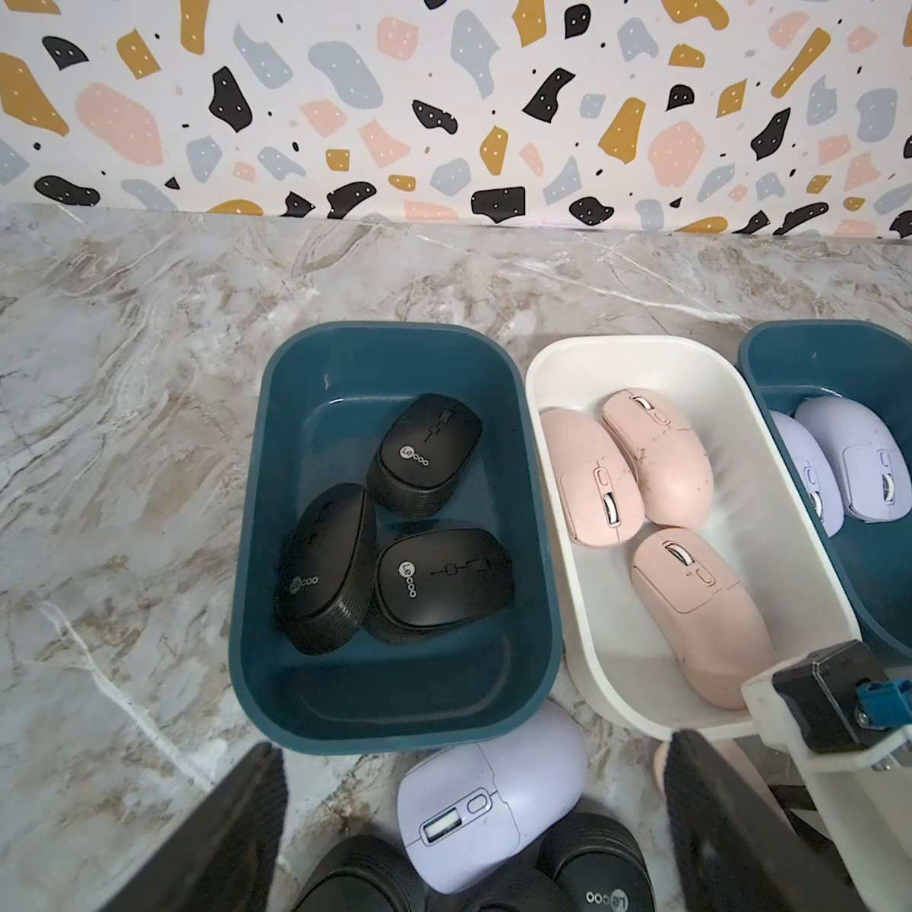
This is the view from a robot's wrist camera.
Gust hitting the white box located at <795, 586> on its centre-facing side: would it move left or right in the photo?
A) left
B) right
B) right
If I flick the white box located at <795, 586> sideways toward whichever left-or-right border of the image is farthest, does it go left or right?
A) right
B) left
B) left
